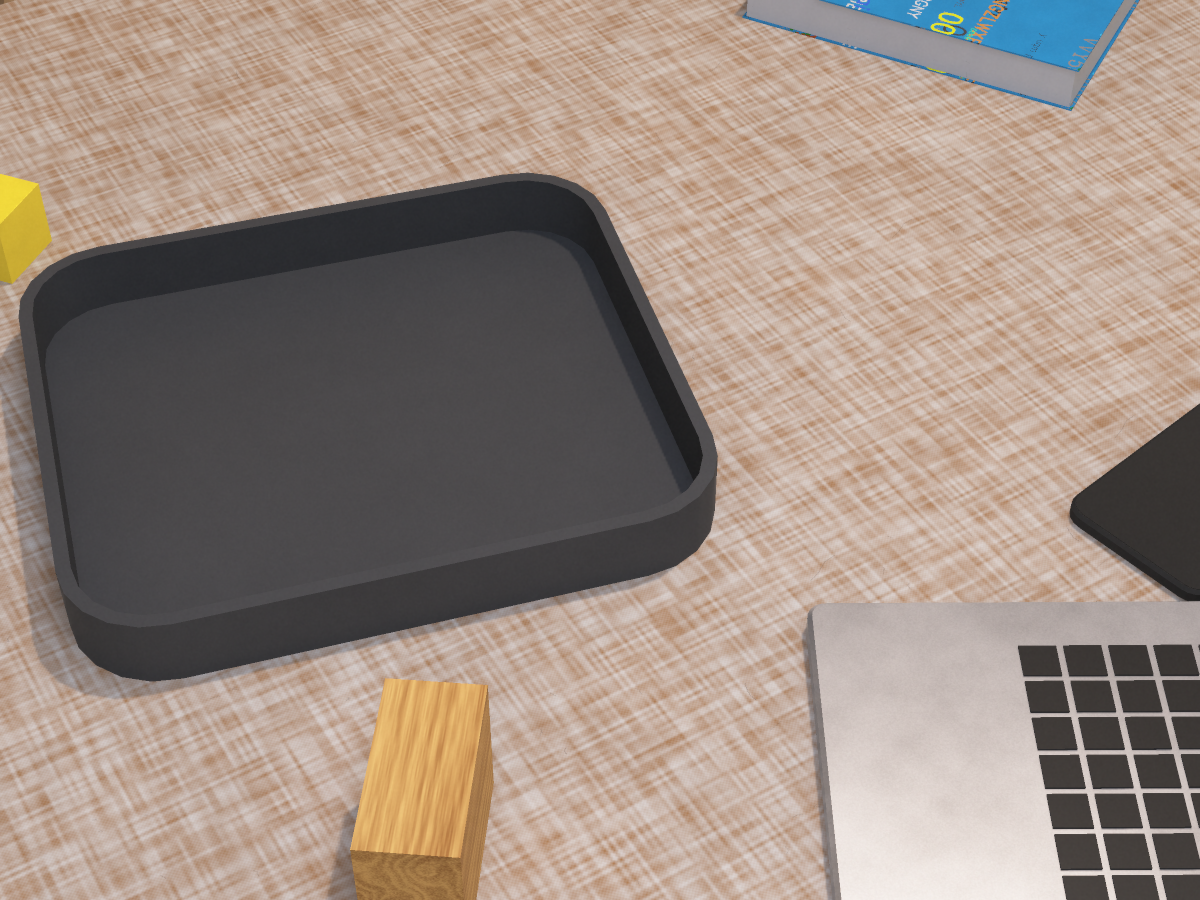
The block at (425, 794) is at a depth of 0.763 m.
As far as I can tell, the tray at (355, 424) is 0.988 m from the camera.
From where the picture was taken, point (529, 302) is about 1.050 m away.
Between point (473, 298) and point (1006, 783), the one that lies farther from the camera is point (473, 298).
The range from the camera to point (936, 333) is 1.038 m.
Relative to the camera, point (1008, 50) sits at a depth of 1.166 m.
The direct distance between point (187, 380) and the block at (425, 794) works out to 0.323 m.
